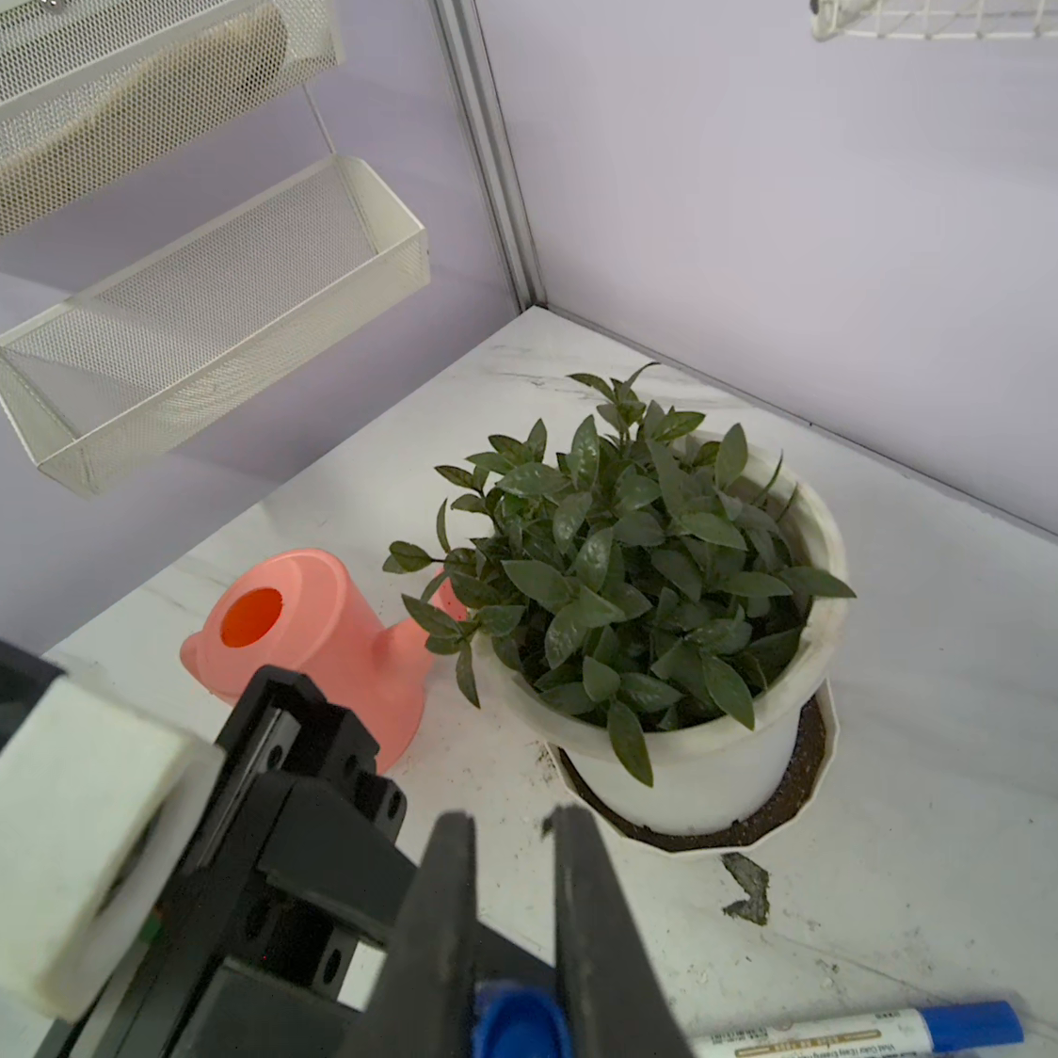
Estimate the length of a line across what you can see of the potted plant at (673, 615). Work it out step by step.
Physical span ≈ 16.8 cm
Edges: (467, 458), (799, 711)
Span in the image = √((799 - 467)² + (711 - 458)²) = 417 px
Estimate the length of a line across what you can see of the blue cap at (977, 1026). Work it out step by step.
Physical span ≈ 3.4 cm
Edges: (929, 1031), (1019, 1023)
Span in the image = √((1019 - 929)² + (1031 - 1023)²) = 90 px
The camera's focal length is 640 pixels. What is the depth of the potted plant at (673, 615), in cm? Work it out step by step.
Depth = focal length × physical span / span in the image = 640 × 16.8 / 417 = 25.8 cm
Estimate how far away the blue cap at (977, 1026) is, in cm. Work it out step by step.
Depth = focal length × physical span / span in the image = 640 × 3.4 / 90 = 24.2 cm
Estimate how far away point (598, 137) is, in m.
0.559
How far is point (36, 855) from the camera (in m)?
0.076
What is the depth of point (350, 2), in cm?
55.5
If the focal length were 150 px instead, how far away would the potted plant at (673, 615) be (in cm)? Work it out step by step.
Depth = focal length × physical span / span in the image = 150 × 16.8 / 417 = 6.0 cm
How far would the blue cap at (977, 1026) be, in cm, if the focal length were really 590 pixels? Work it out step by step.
Depth = focal length × physical span / span in the image = 590 × 3.4 / 90 = 22.3 cm
